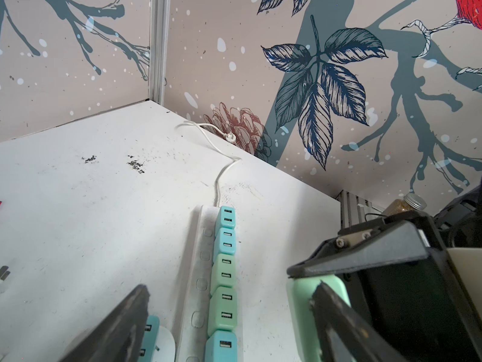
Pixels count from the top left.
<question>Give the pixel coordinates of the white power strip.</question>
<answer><196, 282></answer>
